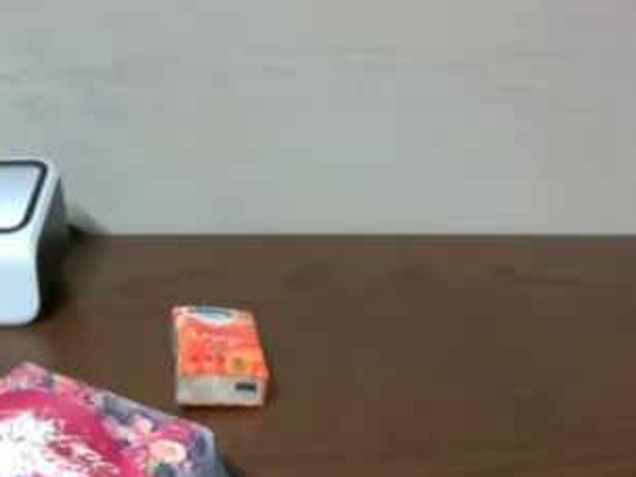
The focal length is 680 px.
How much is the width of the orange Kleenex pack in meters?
0.049
